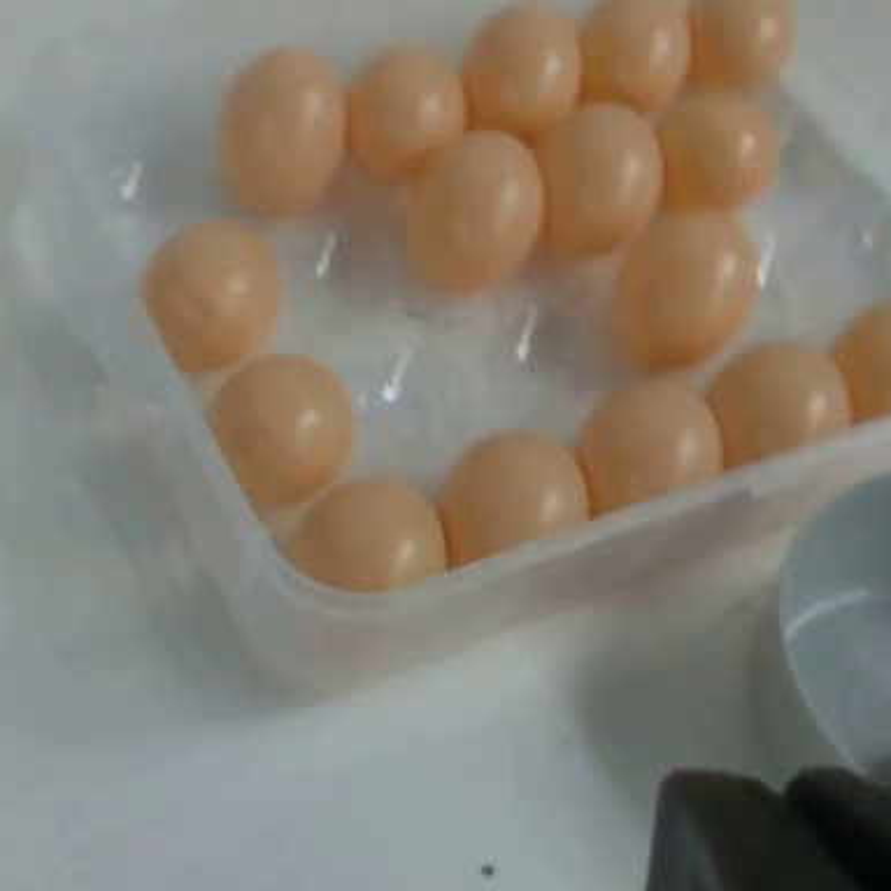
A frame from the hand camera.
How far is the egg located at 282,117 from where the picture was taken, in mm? ~440 mm
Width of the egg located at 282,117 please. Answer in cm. ~4.0 cm
